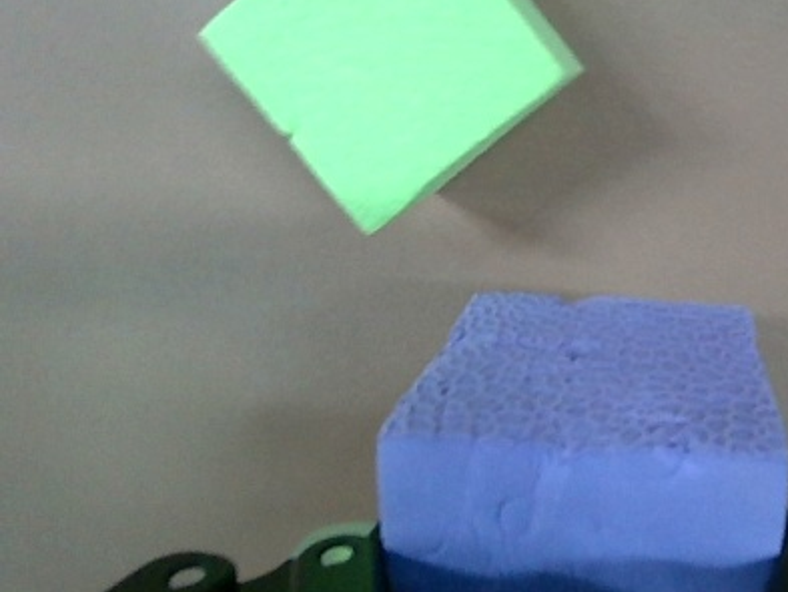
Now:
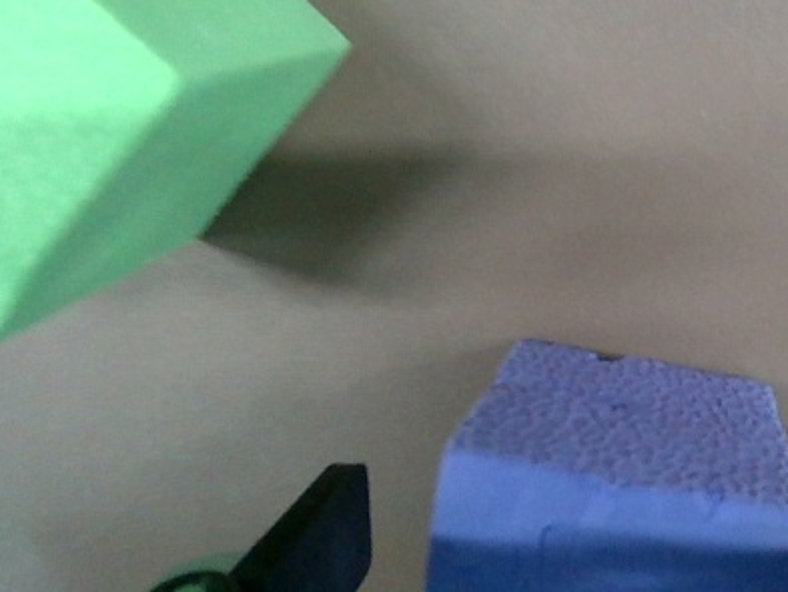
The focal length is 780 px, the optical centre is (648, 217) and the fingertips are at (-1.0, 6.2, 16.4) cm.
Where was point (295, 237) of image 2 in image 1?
[509, 202]
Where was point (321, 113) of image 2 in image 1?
[549, 115]
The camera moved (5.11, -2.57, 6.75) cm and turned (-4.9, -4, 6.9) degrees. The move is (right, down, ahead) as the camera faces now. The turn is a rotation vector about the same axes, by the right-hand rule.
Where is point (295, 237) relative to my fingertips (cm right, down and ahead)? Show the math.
Same point in image 1: (509, 202)
Lens distortion: small
With the camera's turn undone = (509, 202) rotated by (4.9, 4, -6.9) degrees = (559, 149)
Disparity in x = 559 - 295 = 264 px
Pixels from centre = 559 - 648 = -89 px
Depth = (focal length * move right - pixels from centre * move ahead) / disparity = (780 * 5.11 - (-89) * 6.75) / 264 = (3985.8 - (-600.75)) / 264 = 4586.55 / 264 = 17.4 cm
Right of the camera = (x - centre x) * depth / focal length = (295 - 648) * 17.4 / 780 = -7.9 cm
Down from the camera = (y - centre y) * depth / focal length = (237 - 217) * 17.4 / 780 = 0.4 cm
Offset = (right, down, depth) - fingertips = (-7.9, 0.4, 17.4) - (-1.0, 6.2, 16.4) = (-6.9, -5.8, 1.0) cm
Between the fingers? no
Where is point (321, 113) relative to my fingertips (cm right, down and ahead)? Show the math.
Same point in image 1: (549, 115)
Lens distortion: small
With the camera's turn undone = (549, 115) rotated by (4.9, 4, -6.9) degrees = (587, 57)
Disparity in x = 587 - 321 = 266 px
Pixels from centre = 587 - 648 = -61 px
Depth = (focal length * move right - pixels from centre * move ahead) / disparity = (780 * 5.11 - (-61) * 6.75) / 266 = (3985.8 - (-411.75)) / 266 = 4397.55 / 266 = 16.5 cm
Right of the camera = (x - centre x) * depth / focal length = (321 - 648) * 16.5 / 780 = -6.9 cm
Down from the camera = (y - centre y) * depth / focal length = (113 - 217) * 16.5 / 780 = -2.2 cm
Offset = (right, down, depth) - fingertips = (-6.9, -2.2, 16.5) - (-1.0, 6.2, 16.4) = (-5.9, -8.4, 0.1) cm
Between the fingers? no
